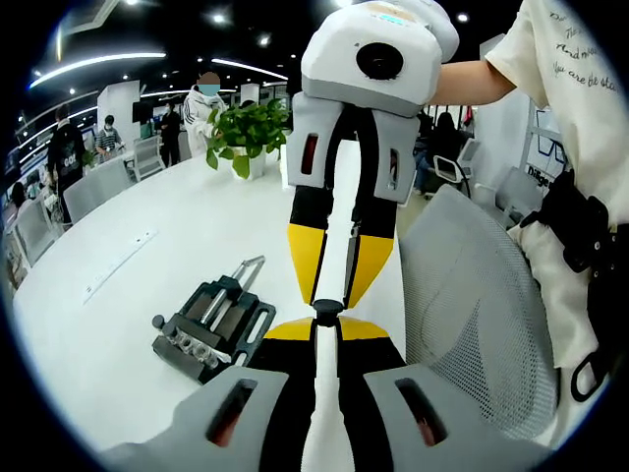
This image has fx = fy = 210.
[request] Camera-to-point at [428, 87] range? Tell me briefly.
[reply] Around 8.2 cm.
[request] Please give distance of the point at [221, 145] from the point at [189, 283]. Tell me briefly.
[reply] It's about 52.0 cm.
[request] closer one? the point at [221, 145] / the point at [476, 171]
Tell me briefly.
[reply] The point at [221, 145] is closer.
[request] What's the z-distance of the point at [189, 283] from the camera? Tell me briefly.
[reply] Around 29.4 cm.
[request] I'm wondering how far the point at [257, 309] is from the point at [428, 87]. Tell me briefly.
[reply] roughly 30.0 cm
